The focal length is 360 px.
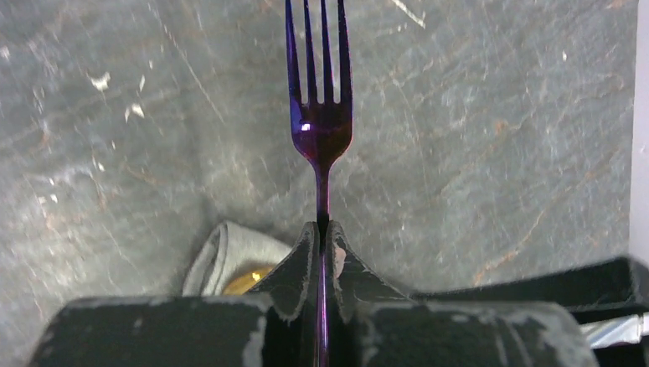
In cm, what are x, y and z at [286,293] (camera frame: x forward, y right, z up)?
(7.8, -0.8, -2.4)

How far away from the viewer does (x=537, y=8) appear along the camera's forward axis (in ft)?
1.225

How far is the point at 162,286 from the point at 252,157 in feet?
0.363

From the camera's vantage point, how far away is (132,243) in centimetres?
24.1

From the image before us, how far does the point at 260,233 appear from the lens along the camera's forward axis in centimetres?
26.2

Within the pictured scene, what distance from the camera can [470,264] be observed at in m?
0.382

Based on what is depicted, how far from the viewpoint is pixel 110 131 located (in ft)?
0.745

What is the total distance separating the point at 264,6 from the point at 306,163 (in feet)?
0.385

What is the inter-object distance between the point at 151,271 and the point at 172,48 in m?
0.151

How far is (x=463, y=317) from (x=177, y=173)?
0.243 meters

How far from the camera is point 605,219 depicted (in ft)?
1.592

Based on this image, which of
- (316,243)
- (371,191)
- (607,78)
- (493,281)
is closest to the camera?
(316,243)

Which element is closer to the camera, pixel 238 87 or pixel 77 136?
pixel 77 136

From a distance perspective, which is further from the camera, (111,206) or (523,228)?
(523,228)

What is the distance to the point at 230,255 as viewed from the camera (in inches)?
9.42

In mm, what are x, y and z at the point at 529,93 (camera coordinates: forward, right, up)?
(386, 221, 97)

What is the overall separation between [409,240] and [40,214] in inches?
11.12

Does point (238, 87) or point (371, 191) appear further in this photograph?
point (371, 191)

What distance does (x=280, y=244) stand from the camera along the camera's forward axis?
0.876ft

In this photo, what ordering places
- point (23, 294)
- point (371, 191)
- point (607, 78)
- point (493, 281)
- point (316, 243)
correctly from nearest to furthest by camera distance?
1. point (316, 243)
2. point (23, 294)
3. point (371, 191)
4. point (493, 281)
5. point (607, 78)

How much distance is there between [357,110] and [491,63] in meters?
0.161

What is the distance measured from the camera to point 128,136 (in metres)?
0.232

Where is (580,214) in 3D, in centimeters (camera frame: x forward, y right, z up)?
(45.9, 33.0, -4.0)
